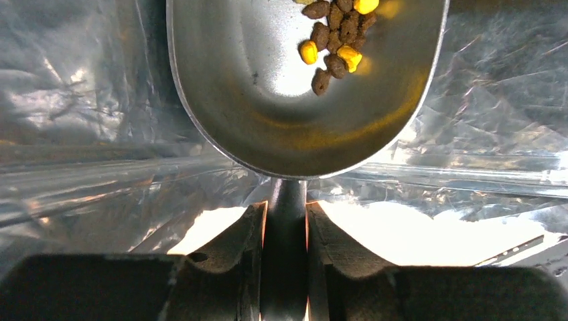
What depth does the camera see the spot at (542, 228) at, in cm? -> Roughly 26.9 cm
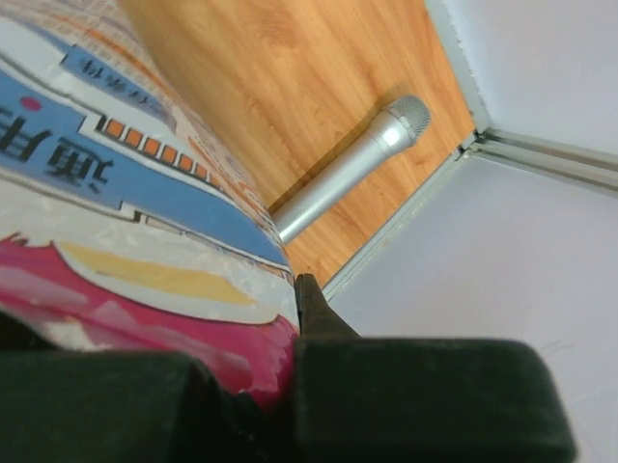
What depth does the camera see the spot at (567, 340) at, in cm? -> Roughly 37.1 cm
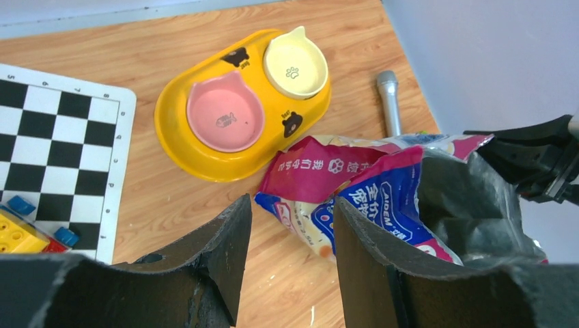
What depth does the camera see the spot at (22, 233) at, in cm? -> Roughly 31.3 cm
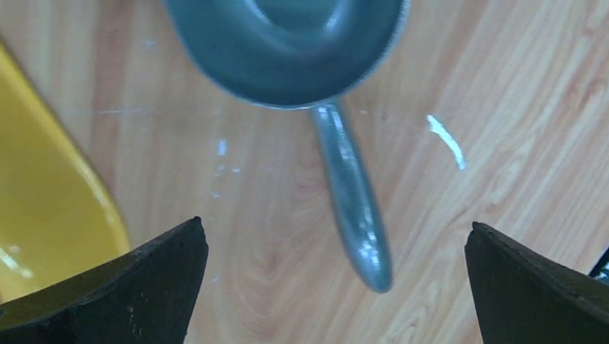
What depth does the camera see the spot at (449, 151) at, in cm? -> Roughly 21.5 cm
